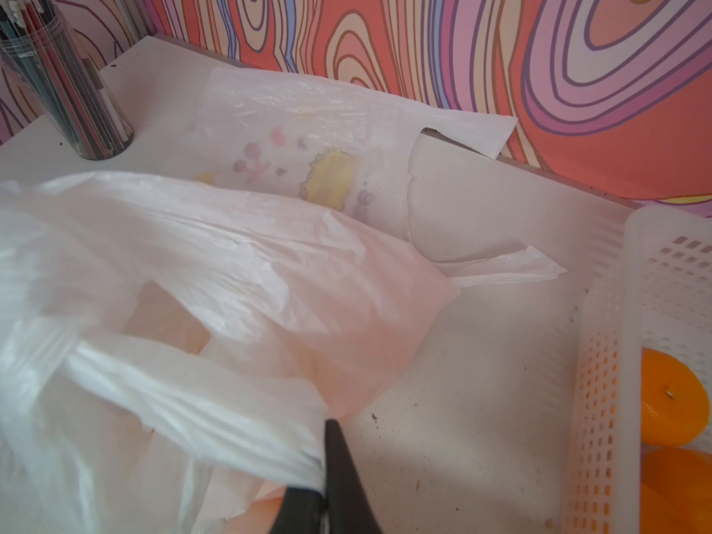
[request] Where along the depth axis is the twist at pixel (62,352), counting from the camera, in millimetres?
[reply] 58 millimetres.
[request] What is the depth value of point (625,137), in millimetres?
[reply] 428 millimetres.
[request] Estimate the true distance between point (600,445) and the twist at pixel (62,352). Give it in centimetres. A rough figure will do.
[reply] 33 centimetres.
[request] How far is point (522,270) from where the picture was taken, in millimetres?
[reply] 383 millimetres.
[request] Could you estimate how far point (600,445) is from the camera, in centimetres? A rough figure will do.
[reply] 25 centimetres.
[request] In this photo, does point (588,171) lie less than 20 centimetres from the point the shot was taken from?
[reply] No.
